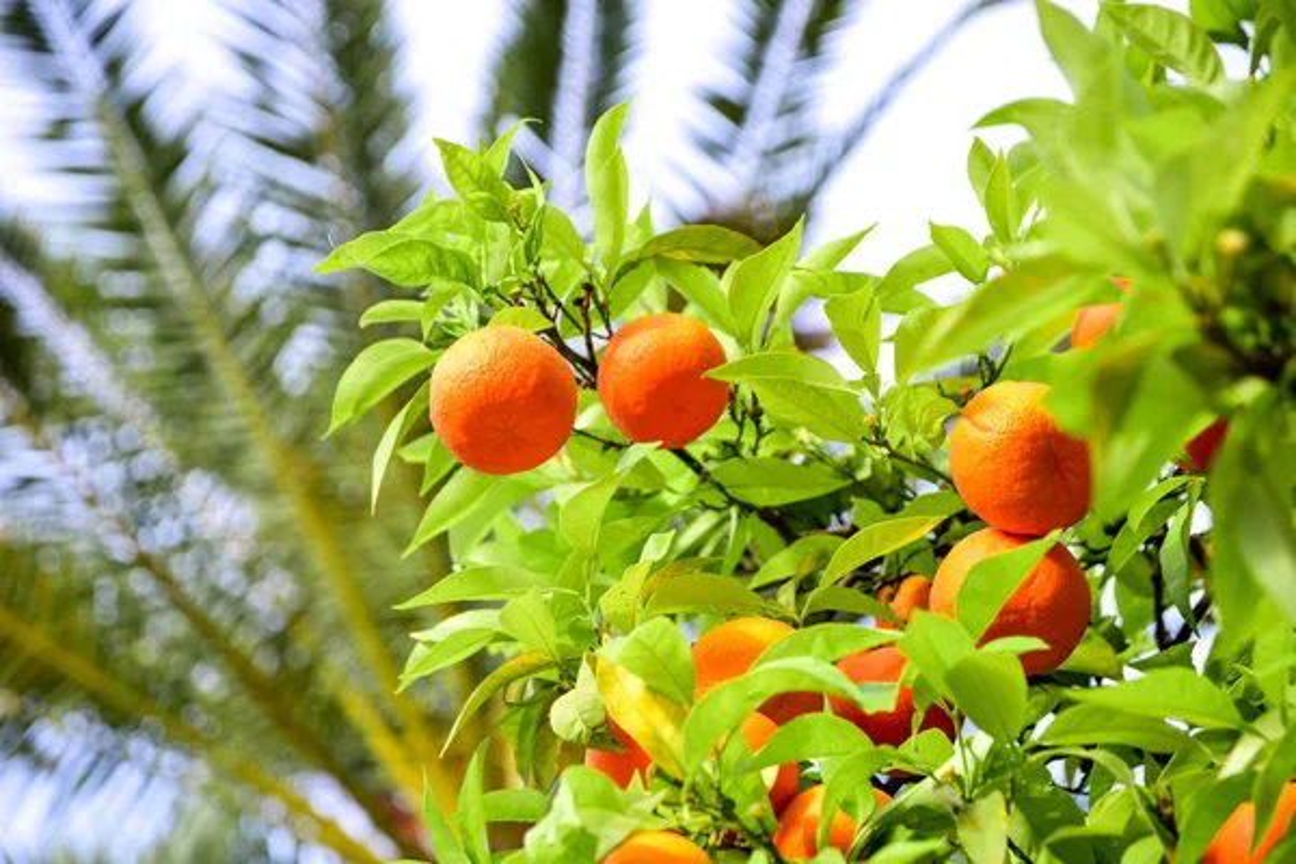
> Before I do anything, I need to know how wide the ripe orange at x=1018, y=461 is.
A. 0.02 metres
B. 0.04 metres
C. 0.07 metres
C. 0.07 metres
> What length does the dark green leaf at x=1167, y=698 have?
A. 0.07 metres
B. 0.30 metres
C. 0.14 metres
A. 0.07 metres
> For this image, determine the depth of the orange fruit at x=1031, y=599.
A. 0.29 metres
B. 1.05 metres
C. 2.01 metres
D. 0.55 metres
B. 1.05 metres
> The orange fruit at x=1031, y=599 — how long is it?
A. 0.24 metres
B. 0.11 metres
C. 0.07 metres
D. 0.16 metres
C. 0.07 metres
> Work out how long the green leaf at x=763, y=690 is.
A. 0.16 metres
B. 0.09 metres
B. 0.09 metres
